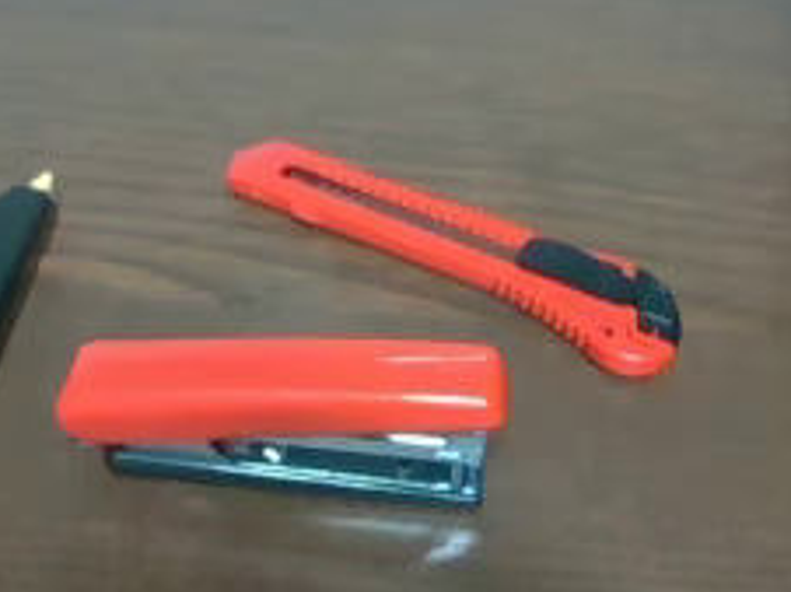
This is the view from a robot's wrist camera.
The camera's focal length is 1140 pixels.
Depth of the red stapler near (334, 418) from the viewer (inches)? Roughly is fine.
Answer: 10 inches
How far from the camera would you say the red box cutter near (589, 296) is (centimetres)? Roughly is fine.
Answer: 32 centimetres
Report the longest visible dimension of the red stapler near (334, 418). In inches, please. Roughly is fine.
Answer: 4 inches
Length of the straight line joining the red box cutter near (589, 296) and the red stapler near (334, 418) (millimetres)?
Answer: 95 millimetres
